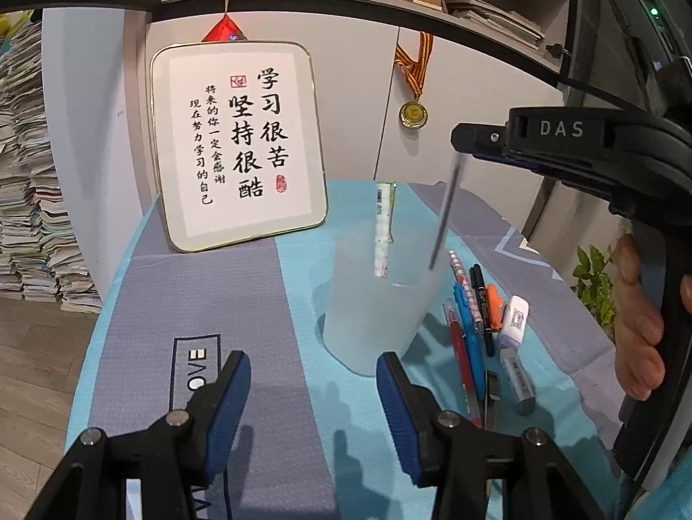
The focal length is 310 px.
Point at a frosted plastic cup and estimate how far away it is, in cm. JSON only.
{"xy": [372, 317], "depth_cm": 18.4}
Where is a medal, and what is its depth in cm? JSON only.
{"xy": [415, 69], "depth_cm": 51.0}
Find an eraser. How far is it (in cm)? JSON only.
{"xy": [515, 317], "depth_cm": 26.4}
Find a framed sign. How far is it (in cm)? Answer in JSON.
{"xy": [233, 108], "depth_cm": 29.2}
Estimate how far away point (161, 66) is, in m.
0.24
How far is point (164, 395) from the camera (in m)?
0.19
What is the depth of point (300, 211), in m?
0.36
